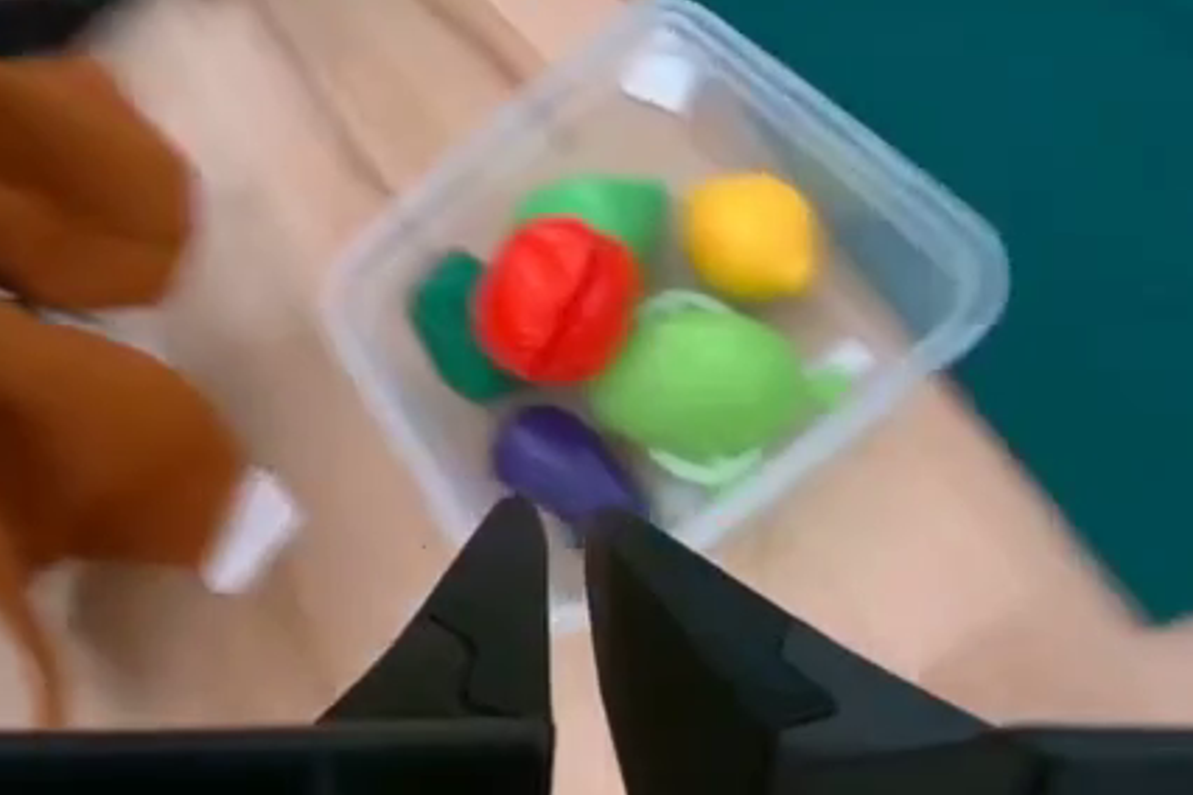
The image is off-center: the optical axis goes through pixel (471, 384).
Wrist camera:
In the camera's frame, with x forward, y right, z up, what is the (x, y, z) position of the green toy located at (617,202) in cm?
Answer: (32.6, 5.5, 6.6)
